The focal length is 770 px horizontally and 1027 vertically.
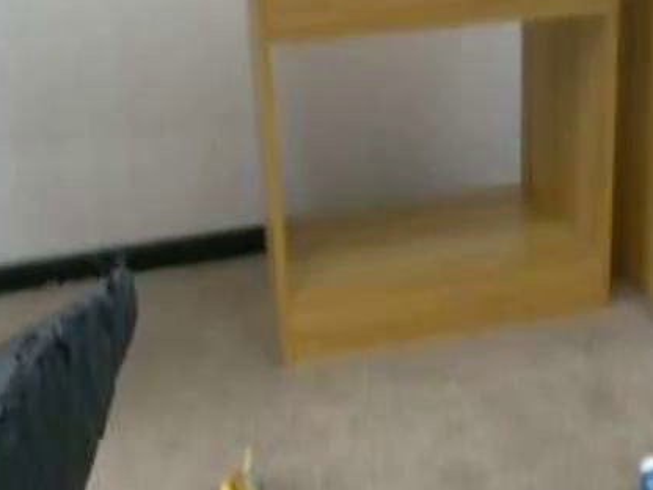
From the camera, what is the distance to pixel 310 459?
1004mm

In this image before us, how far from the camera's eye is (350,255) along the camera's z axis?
1361 mm

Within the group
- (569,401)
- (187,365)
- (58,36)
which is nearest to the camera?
(569,401)

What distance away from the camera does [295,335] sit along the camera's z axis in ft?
4.034

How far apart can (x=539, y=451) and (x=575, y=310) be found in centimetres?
38.2

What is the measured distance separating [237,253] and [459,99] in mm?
552

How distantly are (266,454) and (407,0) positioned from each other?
1.811 ft

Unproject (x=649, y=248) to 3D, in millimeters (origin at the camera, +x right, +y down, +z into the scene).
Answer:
(565, 5, 1272)

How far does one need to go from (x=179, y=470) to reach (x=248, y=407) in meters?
0.146

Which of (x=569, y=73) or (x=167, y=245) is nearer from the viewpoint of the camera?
(x=569, y=73)

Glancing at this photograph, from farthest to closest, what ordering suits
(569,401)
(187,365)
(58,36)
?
(58,36) → (187,365) → (569,401)

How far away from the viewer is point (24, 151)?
1586 millimetres

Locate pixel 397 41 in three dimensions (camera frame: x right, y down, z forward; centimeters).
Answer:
(15.7, -32.7, 163.0)

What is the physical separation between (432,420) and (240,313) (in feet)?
1.621

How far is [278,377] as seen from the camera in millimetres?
1203

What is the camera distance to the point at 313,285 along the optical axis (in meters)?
1.267

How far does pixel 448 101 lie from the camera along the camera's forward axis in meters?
1.665

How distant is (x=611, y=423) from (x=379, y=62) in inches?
33.21

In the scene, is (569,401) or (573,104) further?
(573,104)

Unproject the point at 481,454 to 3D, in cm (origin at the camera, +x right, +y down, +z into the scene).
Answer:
(20.5, 20.7, 96.7)

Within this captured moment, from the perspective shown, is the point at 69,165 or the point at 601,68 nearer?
the point at 601,68

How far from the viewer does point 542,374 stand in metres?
1.124

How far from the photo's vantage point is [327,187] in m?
1.667
